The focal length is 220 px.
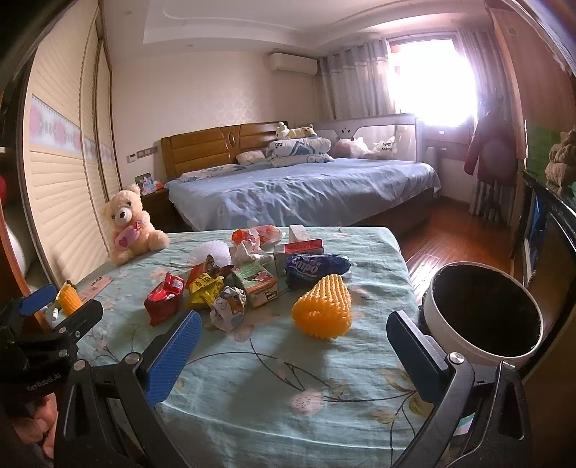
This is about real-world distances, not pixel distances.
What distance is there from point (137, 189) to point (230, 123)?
96.51 inches

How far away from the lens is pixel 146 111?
1804mm

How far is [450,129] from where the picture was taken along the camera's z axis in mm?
1771

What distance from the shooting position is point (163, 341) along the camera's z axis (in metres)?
0.078

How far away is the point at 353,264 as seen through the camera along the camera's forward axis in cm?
38.4

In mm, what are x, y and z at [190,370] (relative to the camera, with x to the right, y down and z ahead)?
(-119, 145, 210)

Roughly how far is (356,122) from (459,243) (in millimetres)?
1596

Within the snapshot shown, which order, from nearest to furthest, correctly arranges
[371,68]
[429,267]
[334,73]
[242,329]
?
1. [242,329]
2. [429,267]
3. [371,68]
4. [334,73]

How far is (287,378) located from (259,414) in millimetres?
50

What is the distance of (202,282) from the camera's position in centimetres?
31.3

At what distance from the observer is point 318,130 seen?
8.154 feet

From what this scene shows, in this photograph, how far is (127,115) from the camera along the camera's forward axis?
167.9cm

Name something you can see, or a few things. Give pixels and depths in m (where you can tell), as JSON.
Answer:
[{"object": "green carton", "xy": [256, 286], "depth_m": 0.306}, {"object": "black liner", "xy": [482, 313]}, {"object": "blue bag", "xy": [315, 268], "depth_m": 0.328}, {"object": "red bag", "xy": [163, 302], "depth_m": 0.281}, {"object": "crumpled grey wrapper", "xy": [228, 309], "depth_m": 0.258}, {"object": "yellow wrapper", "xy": [206, 287], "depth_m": 0.304}]

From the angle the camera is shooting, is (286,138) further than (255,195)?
Yes

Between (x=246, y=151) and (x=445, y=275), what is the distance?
9.172 feet

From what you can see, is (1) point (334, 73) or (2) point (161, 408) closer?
(2) point (161, 408)

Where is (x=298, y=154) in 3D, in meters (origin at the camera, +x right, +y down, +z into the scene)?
(0.052, -0.840, 1.896)

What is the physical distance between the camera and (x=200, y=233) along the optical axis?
628mm
